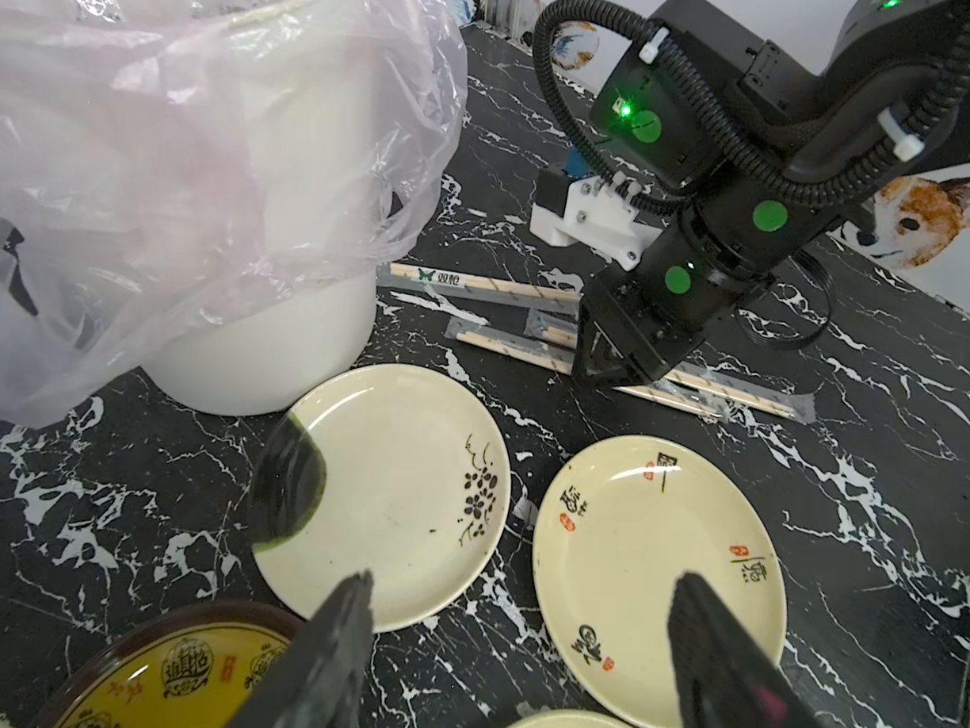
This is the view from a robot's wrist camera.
Question: if the hand moves 6 cm straight ahead, does it still fall short of the packaging @ 54,137
Answer: yes

Question: Checking alignment with the packaging @ 54,137: does the arm go left or right?
Answer: Left, no doubt.

Question: how much up/down does the arm need to go, in the gripper's own frame, to face the packaging @ 54,137 straight on
Answer: Shift 5.6 cm up to line up.

